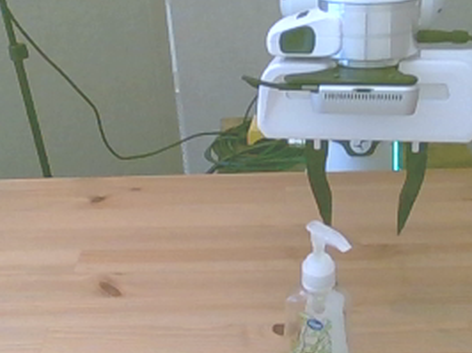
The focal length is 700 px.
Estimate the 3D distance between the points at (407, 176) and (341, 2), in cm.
17.1
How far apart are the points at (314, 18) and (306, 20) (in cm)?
1.2
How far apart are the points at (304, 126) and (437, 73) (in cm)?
12.5
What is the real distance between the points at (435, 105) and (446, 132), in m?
0.026
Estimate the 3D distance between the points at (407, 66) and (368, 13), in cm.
6.4
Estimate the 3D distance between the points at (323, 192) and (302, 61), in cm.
13.2
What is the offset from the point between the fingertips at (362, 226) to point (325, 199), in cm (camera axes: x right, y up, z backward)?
-3.9, 2.6, 1.7
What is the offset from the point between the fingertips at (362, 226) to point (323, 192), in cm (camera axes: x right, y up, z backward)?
-4.1, 3.3, 2.0
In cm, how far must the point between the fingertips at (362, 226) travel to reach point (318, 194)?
5.8
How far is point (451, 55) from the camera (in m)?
0.588
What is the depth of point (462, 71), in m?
0.587
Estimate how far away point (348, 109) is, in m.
0.621
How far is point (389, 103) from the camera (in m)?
0.612
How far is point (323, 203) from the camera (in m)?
0.675
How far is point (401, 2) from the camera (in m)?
0.560
